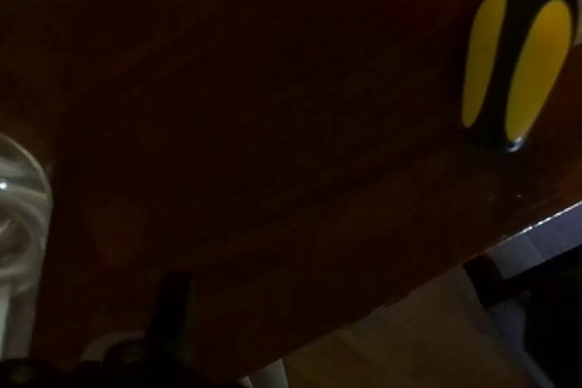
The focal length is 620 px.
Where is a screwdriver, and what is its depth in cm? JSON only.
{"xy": [524, 21], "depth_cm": 18.2}
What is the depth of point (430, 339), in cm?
219.3
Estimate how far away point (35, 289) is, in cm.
20.1
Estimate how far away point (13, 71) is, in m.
0.198
